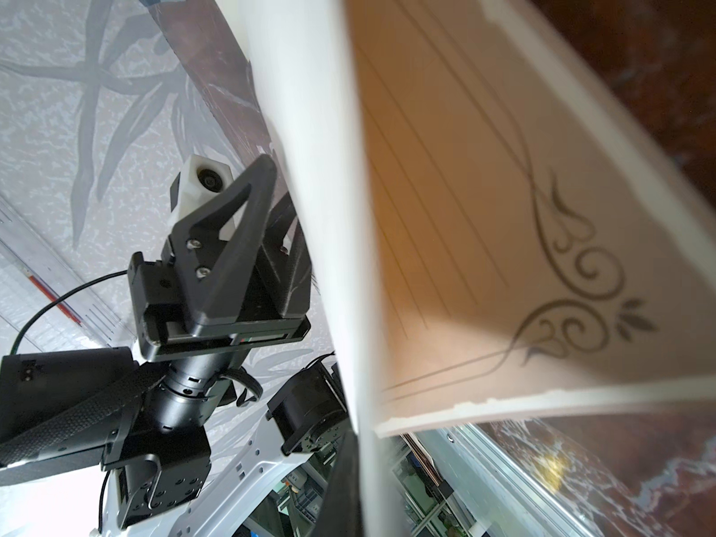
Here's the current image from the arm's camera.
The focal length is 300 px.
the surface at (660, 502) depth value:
10.5 cm
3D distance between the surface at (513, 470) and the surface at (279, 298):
20.9 cm
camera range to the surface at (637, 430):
9.5 cm
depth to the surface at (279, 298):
18.4 cm
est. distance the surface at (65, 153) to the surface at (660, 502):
71.7 cm
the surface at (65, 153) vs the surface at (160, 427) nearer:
the surface at (160, 427)
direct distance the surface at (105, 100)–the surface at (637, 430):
68.6 cm
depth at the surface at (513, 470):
22.4 cm
